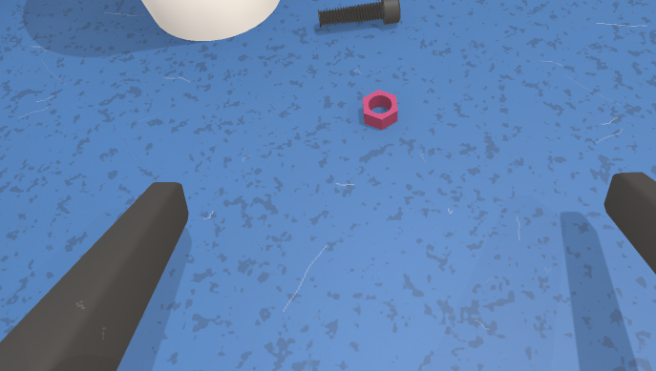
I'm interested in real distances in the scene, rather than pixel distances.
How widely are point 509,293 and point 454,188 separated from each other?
0.097ft

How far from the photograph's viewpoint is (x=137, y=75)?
150 mm

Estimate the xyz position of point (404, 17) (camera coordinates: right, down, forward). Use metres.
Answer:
(0.026, -0.058, 0.152)

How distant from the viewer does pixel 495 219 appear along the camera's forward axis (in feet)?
0.367

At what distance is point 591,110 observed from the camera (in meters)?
0.126

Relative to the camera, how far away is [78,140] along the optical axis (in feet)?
0.455

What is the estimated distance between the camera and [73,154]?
0.136 metres

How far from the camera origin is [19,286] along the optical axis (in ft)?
0.383

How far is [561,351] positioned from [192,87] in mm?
125

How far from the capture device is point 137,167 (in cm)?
13.2

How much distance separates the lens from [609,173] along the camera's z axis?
115 millimetres

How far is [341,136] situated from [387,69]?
0.097 ft

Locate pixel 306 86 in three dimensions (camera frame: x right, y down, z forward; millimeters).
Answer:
(-7, -31, 141)

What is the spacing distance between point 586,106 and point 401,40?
0.060 m
